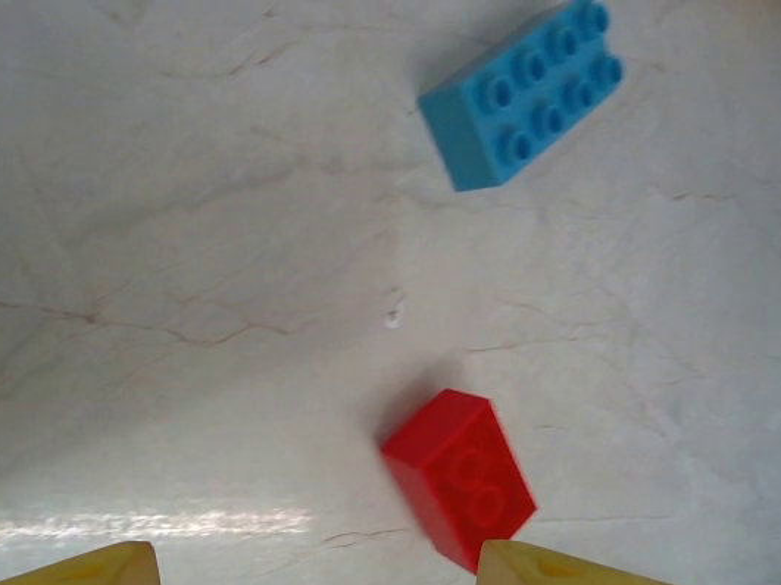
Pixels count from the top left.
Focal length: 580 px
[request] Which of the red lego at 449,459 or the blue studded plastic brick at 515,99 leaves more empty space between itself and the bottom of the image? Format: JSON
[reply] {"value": "the blue studded plastic brick"}
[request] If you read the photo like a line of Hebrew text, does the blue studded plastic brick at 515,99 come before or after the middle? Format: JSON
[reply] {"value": "before"}
